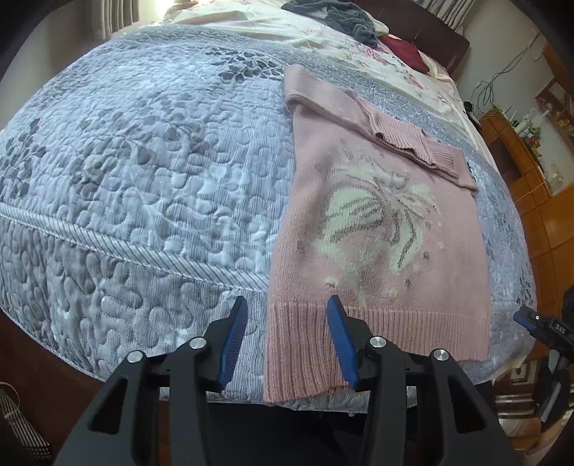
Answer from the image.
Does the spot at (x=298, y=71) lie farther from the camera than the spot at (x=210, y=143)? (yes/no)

yes

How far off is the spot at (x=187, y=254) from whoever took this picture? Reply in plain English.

That's 0.179 metres.

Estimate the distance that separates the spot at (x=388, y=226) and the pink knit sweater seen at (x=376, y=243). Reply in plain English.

Roughly 0.039 metres in a straight line.

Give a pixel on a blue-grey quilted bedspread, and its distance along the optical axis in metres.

(x=143, y=186), 0.175 metres

